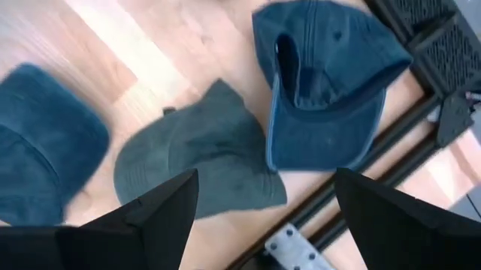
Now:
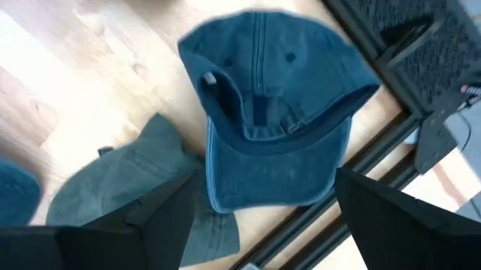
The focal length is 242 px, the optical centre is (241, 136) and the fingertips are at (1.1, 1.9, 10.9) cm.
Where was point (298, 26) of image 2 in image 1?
[345, 11]
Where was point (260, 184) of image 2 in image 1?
[302, 148]
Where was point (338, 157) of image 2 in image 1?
[372, 128]
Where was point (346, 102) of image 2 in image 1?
[381, 76]
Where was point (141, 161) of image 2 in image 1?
[207, 116]
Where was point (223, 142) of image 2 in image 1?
[280, 102]
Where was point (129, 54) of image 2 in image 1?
[199, 28]
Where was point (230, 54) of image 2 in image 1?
[286, 31]
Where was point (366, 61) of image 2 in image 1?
[399, 42]
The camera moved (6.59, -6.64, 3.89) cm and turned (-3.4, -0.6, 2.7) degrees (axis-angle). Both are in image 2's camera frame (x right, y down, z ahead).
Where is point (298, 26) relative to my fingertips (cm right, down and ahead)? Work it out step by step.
Match in image 1: (345, 11)
Lens distortion: small
With the camera's turn undone = (345, 11) rotated by (3.4, 0.6, -2.7) degrees = (345, -14)
Disparity in x = 345 − 298 = 47 px
Pixels from centre = 345 − 241 = 104 px
Depth = (focal length × move right − pixels from centre × move ahead) ÷ disparity = (242 × 6.59 − 104 × 3.89) ÷ 47 = (1594.78 − 404.56) ÷ 47 = 1190.22 ÷ 47 = 25.3 cm
Right of the camera = (x − centre x) × depth ÷ focal length = (298 − 241) × 25.3 ÷ 242 = 6.0 cm
Down from the camera = (y − centre y) × depth ÷ focal length = (26 − 136) × 25.3 ÷ 242 = -11.5 cm
Offset = (right, down, depth) − fingertips = (6.0, -11.5, 25.3) − (1.1, 1.9, 10.9) = (4.9, -13.4, 14.4) cm
Would closing now pinch that exact spot? no
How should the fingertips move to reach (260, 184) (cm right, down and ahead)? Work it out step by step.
Match in image 1: (302, 148)
Lens distortion: small
With the camera's turn undone = (302, 148) rotated by (3.4, 0.6, -2.7) degrees = (305, 131)
Disparity in y = 131 − 184 = -53 px
Pixels from centre = 131 − 136 = -5 px
Depth = (focal length × move down − pixels from centre × move ahead) ÷ disparity = (242 × (-6.64) − (-5) × 3.89) ÷ (-53) = (-1606.88 − (-19.45)) ÷ (-53) = -1587.43 ÷ (-53) = 30.0 cm
Right of the camera ≈ 2.4 cm
Down from the camera ≈ 6.1 cm
Offset = (right, down, depth) − fingertips = (2.4, 6.1, 30.0) − (1.1, 1.9, 10.9) = (1.3, 4.2, 19.1) cm
Would closing now pinch that exact spot? no
